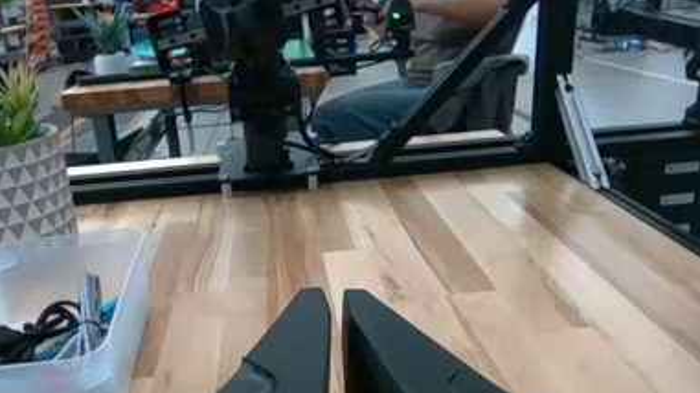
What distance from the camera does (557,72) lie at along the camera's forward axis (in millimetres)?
751

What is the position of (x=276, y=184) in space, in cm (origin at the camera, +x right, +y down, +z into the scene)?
(-9.1, -1.4, 72.8)

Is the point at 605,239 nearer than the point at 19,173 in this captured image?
No

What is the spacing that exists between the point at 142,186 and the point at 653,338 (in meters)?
0.572

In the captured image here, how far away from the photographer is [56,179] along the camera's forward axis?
55.5cm

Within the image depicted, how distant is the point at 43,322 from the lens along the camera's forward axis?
0.422 metres

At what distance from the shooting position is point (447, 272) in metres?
0.519

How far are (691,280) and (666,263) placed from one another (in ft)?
0.099

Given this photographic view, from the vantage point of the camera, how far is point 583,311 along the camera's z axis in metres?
0.458

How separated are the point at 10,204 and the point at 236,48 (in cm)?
25.9

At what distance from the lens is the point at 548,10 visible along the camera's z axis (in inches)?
28.40

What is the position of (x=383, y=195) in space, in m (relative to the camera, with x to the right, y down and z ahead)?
(0.037, -0.001, 0.698)

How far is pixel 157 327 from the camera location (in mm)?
450

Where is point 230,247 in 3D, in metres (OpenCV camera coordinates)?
(-0.119, 0.050, 0.583)

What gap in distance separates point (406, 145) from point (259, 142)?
0.199 meters

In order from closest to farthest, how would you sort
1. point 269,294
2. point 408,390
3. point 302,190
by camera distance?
1. point 408,390
2. point 269,294
3. point 302,190

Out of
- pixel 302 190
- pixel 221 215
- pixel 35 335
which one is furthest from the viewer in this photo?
pixel 302 190

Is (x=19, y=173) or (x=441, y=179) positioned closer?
(x=19, y=173)

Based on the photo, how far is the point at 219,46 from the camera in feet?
1.922

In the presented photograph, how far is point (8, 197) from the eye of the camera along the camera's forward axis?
1.683ft

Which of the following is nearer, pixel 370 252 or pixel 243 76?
pixel 370 252

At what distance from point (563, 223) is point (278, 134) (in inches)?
13.34

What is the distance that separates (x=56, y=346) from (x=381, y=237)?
12.16 inches
